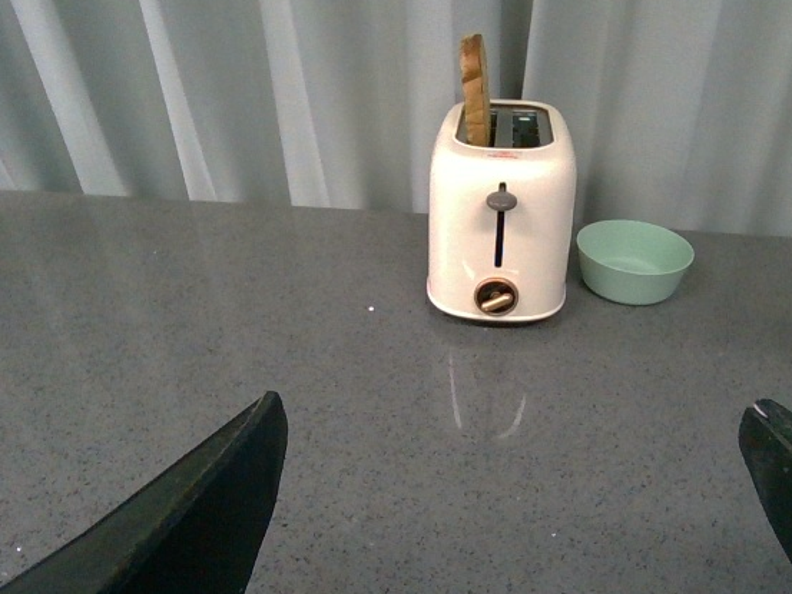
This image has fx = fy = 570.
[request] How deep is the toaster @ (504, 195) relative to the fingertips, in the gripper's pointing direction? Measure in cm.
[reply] Approximately 34.8cm.
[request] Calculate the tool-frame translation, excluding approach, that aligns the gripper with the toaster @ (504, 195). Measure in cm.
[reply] Right 2.8cm, down 8.6cm.
